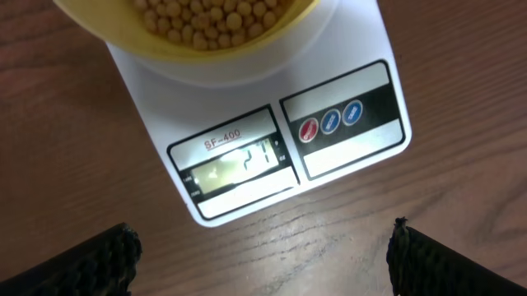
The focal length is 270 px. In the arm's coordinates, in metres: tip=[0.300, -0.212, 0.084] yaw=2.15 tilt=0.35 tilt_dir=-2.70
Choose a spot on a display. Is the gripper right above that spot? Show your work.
Display: at (248, 161)
Spot straight below the gripper: (258, 188)
Gap right in the image: about -0.007 m
Gap up in the image: about 0.017 m
Image right, in the arm's axes = (cos(yaw), sin(yaw)) = (cos(2.15), sin(2.15)) = (-0.547, 0.837)
Image up, in the arm's axes = (-sin(yaw), cos(yaw)) = (-0.837, -0.547)
Move = gap right * image right + gap up * image up = -0.007 * (-0.547, 0.837) + 0.017 * (-0.837, -0.547) = (-0.010, -0.015) m
Target = tip + move = (0.300, -0.212) + (-0.010, -0.015) = (0.290, -0.227) m
Distance to move = sqrt((-0.010)^2 + (-0.015)^2) = 0.018 m
Lined up (within 0.02 m)? 0.018 < 0.02, so yes
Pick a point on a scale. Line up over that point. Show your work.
Scale: at (295, 117)
Spot straight below the gripper: (258, 188)
Gap right in the image: about 0.022 m
Gap up in the image: about 0.044 m
Image right, in the arm's axes = (cos(yaw), sin(yaw)) = (cos(2.15), sin(2.15)) = (-0.547, 0.837)
Image up, in the arm's axes = (-sin(yaw), cos(yaw)) = (-0.837, -0.547)
Move = gap right * image right + gap up * image up = 0.022 * (-0.547, 0.837) + 0.044 * (-0.837, -0.547) = (-0.049, -0.006) m
Target = tip + move = (0.300, -0.212) + (-0.049, -0.006) = (0.251, -0.218) m
Distance to move = sqrt((-0.049)^2 + (-0.006)^2) = 0.049 m
Already lined up (within 0.02 m)? 0.049 >= 0.02, so no
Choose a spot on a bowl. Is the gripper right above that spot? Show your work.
Bowl: at (110, 17)
Spot straight below the gripper: (258, 188)
Gap right in the image: about -0.059 m
Gap up in the image: about 0.083 m
Image right, in the arm's axes = (cos(yaw), sin(yaw)) = (cos(2.15), sin(2.15)) = (-0.547, 0.837)
Image up, in the arm's axes = (-sin(yaw), cos(yaw)) = (-0.837, -0.547)
Move = gap right * image right + gap up * image up = -0.059 * (-0.547, 0.837) + 0.083 * (-0.837, -0.547) = (-0.037, -0.095) m
Target = tip + move = (0.300, -0.212) + (-0.037, -0.095) = (0.263, -0.307) m
Distance to move = sqrt((-0.037)^2 + (-0.095)^2) = 0.102 m
Lined up (within 0.02 m)? 0.102 >= 0.02, so no
